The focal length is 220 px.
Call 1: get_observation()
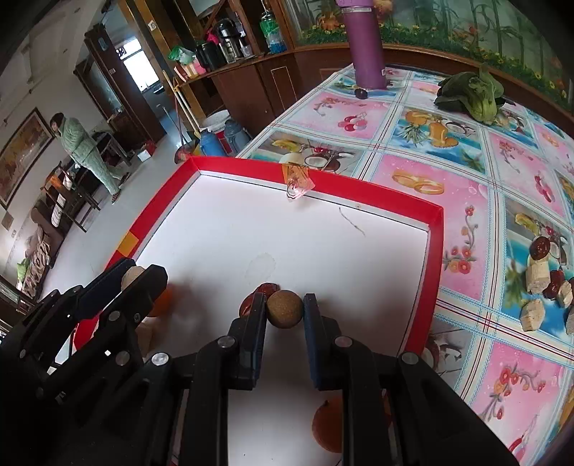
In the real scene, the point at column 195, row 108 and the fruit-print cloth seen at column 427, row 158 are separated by 205 cm, point to point.
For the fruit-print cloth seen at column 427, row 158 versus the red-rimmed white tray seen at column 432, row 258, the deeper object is the fruit-print cloth.
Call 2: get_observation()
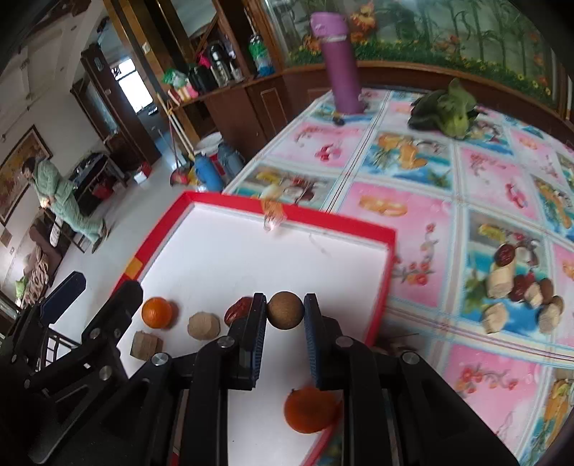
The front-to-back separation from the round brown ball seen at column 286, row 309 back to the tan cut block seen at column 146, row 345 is 5 cm.
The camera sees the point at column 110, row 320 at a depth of 8 cm.
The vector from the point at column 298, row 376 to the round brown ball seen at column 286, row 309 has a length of 7 cm.
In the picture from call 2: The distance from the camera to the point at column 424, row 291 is 16 cm.
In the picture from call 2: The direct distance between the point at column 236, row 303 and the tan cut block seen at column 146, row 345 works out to 10 cm.
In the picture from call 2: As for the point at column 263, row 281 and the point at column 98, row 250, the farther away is the point at column 98, row 250.
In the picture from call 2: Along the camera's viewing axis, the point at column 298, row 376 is 14 cm out.
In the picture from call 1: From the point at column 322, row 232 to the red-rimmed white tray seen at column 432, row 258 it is 9 cm.
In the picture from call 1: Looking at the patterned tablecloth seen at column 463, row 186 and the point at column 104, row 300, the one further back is the patterned tablecloth seen at column 463, row 186.
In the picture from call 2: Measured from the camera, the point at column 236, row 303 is 18 cm away.
